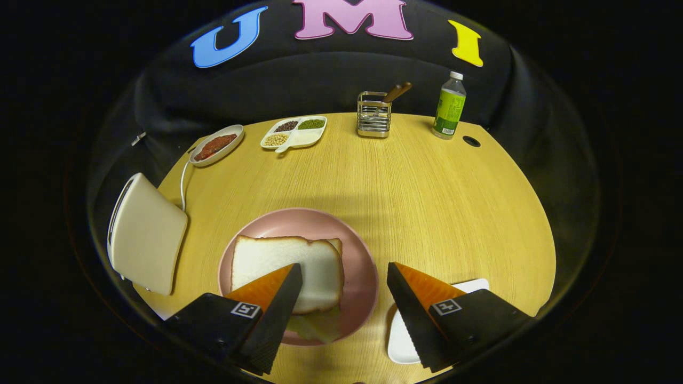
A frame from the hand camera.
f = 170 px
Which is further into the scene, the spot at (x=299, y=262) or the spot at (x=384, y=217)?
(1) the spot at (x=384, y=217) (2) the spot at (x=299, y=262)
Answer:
(1)
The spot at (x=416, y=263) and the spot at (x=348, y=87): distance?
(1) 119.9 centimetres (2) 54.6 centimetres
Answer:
(2)
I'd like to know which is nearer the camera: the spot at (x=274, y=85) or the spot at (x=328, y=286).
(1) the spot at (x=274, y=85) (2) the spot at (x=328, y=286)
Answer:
(2)
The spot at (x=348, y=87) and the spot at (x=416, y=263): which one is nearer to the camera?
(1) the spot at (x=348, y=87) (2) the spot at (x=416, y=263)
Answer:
(2)
